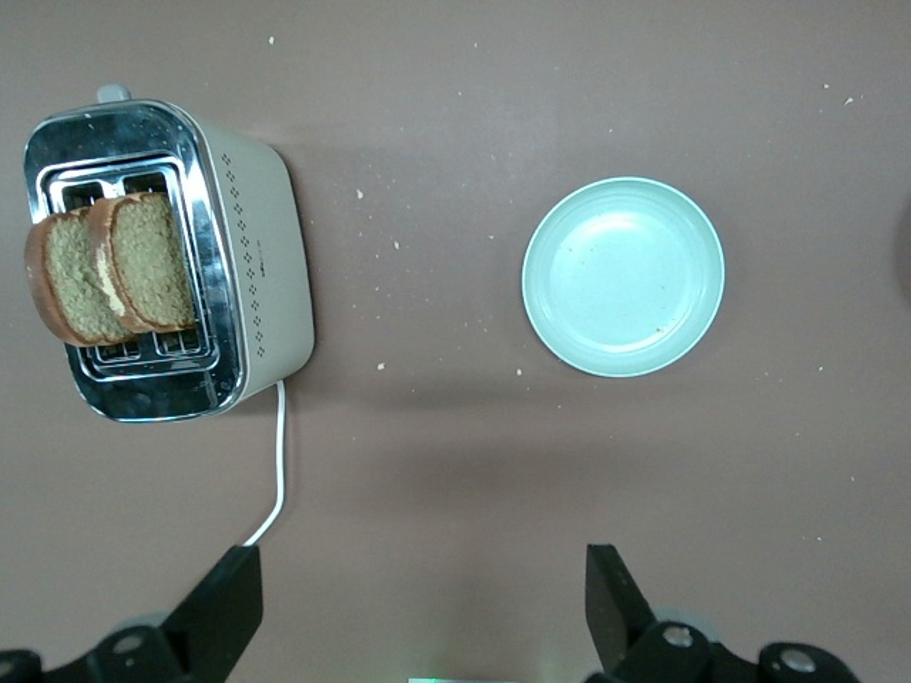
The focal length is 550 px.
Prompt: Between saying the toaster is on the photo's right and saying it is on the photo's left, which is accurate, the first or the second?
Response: the second

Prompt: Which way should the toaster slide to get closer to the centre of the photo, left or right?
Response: right

